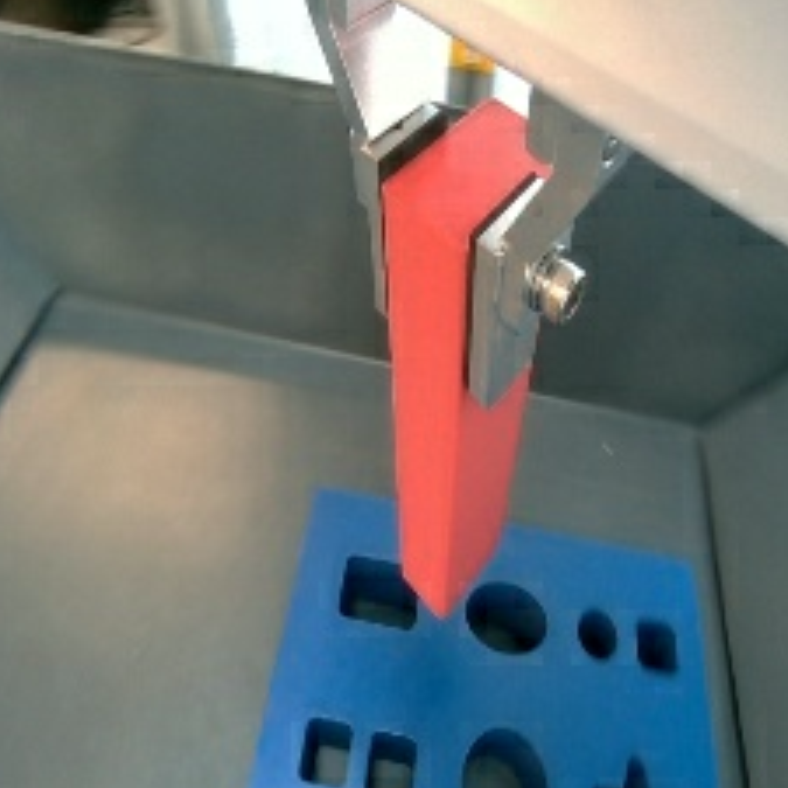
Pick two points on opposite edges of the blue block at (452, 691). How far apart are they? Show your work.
True size ≈ 23.0 cm
Edges: (271, 691), (705, 691)
Size in pixels = 705 - 271 = 434 px
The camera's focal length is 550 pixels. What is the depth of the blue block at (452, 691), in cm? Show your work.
Depth = focal length * true size / size in pixels = 550 * 23.0 / 434 = 29.1 cm
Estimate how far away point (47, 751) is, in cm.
30.5
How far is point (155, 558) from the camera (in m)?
0.359
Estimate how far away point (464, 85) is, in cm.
38.6
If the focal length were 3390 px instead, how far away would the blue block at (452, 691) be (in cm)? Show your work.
Depth = focal length * true size / size in pixels = 3390 * 23.0 / 434 = 179.7 cm
